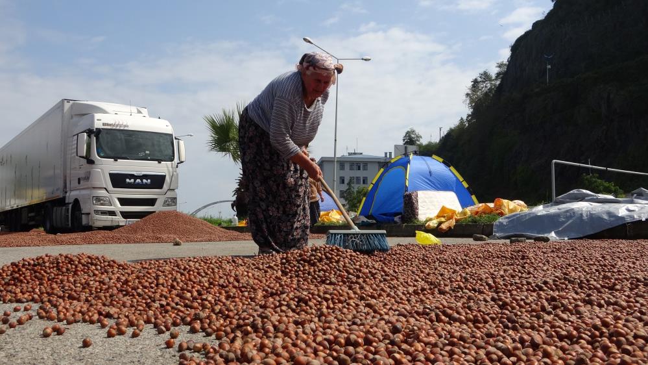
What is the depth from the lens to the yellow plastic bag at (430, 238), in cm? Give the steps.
Edge pixels: (415, 238), (440, 240)
Physical size across the line of sight ~ 31.8 cm
Size in pixels = sqrt((440 - 415)**2 + (240 - 238)**2) = 25 px
Focal length ~ 570 px
Distance from the camera = focal length * physical size / size in pixels = 570 * 31.8 / 25 = 725.0 cm
